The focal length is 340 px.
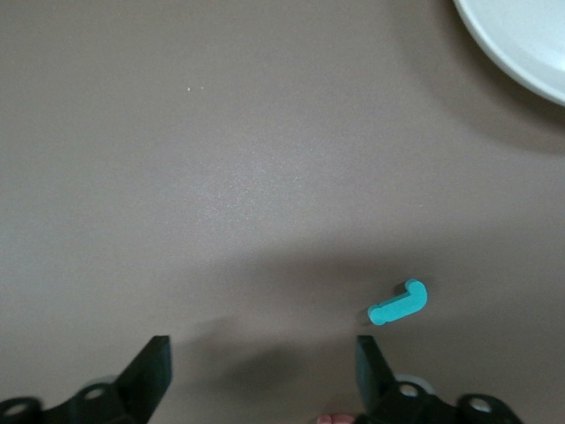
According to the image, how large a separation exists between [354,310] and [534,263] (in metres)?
0.100

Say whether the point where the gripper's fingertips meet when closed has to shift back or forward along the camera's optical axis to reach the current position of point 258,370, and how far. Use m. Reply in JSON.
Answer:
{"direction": "forward", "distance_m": 0.025}

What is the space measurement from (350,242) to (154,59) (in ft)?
0.508

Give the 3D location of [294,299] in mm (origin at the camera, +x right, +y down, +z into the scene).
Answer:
(5, 46, 189)

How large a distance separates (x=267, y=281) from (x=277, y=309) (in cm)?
1.6

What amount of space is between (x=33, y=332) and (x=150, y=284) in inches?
2.99

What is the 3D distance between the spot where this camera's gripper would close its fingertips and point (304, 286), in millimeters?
40

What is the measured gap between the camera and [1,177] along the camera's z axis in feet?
0.663

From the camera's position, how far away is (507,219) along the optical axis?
0.603 feet

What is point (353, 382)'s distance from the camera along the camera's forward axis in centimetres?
18.6

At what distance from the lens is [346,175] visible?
0.190 metres

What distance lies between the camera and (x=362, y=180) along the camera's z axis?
0.189 meters

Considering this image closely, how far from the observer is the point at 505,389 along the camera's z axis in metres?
0.181

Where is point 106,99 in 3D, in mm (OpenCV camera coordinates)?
(-105, -69, 200)

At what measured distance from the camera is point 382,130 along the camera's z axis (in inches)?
7.46

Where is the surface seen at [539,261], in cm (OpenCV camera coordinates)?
(13.7, 2.4, 18.2)

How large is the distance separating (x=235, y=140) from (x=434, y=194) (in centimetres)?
11.5

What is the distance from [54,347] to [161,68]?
17.4 centimetres

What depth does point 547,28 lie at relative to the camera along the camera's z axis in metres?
0.179

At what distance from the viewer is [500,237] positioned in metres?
0.184

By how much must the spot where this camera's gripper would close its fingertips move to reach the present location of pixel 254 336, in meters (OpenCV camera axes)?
(-0.007, 0.005, 0.025)

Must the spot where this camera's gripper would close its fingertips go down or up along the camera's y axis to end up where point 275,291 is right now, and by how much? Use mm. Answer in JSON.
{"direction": "up", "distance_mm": 21}
